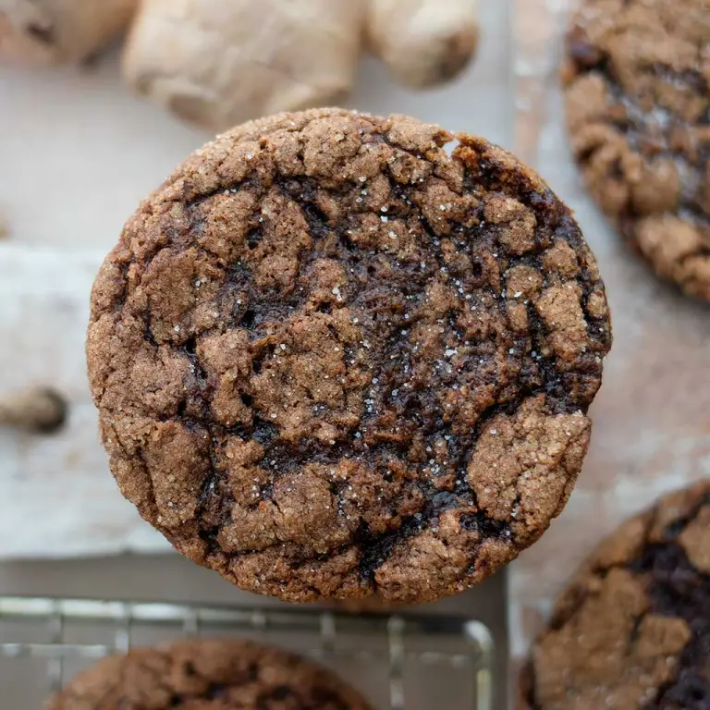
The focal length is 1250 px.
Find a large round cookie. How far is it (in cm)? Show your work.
Location: (347, 358)
Opposite edges: (88, 358), (605, 350)
Span in pixels = √((605 − 88)² + (358 − 350)²) = 517 px
Physical span ≈ 8.5 cm
Distance from the camera = focal length × physical span ÷ span in pixels = 1250 × 8.5 ÷ 517 = 20.6 cm
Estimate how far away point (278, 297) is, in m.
0.206
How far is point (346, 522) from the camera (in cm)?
20.6
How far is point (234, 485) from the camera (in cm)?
20.6
